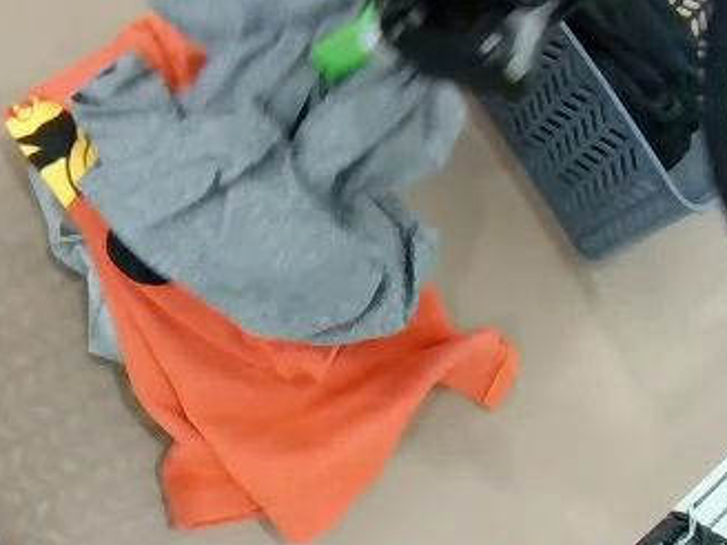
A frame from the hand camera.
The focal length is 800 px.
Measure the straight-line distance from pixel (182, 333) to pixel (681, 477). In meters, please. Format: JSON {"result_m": 0.386}
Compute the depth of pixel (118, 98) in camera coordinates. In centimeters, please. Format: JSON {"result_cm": 42.3}
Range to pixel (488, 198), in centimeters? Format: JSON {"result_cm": 58.1}
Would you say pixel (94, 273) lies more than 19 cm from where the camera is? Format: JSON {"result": true}
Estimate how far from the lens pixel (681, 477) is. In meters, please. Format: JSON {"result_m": 0.564}
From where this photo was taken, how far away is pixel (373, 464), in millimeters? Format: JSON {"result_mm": 455}
